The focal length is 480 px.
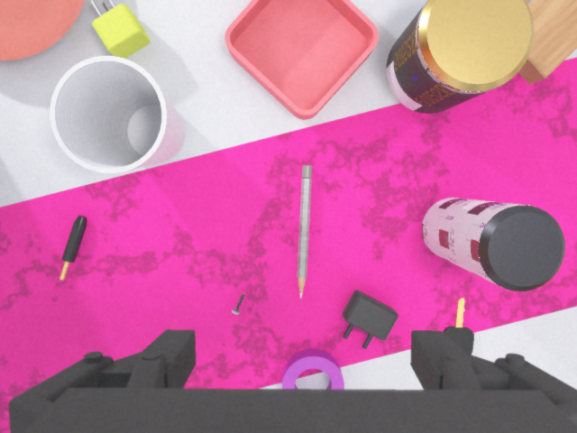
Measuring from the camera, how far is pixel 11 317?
0.427 m

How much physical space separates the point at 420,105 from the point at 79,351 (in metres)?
0.358

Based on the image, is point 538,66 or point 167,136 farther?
point 538,66

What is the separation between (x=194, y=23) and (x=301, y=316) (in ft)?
0.876

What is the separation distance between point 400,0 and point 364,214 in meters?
0.183

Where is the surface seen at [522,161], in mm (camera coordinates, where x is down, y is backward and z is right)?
(-48, -417, 203)

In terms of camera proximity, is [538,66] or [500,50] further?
[538,66]

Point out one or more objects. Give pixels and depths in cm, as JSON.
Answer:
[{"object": "bolt", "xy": [238, 305], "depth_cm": 42.1}, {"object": "pencil", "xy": [304, 225], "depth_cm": 41.3}, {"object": "can", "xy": [497, 241], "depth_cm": 28.7}, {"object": "plug", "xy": [369, 317], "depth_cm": 40.3}, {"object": "tray", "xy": [301, 49], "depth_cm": 40.7}, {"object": "cup", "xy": [114, 116], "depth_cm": 38.4}]

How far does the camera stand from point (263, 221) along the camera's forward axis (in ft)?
1.380

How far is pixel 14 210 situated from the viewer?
0.420m

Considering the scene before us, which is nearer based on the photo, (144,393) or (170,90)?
(144,393)

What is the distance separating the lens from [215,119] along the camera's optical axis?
0.415 m

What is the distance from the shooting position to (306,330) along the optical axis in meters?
0.428

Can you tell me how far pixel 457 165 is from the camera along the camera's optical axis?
0.417 m

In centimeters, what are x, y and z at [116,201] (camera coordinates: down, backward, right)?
(-1.3, -41.9, -14.8)

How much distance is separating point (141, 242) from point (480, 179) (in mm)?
299

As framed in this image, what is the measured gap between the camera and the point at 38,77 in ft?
1.352

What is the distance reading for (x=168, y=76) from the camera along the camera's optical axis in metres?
0.412
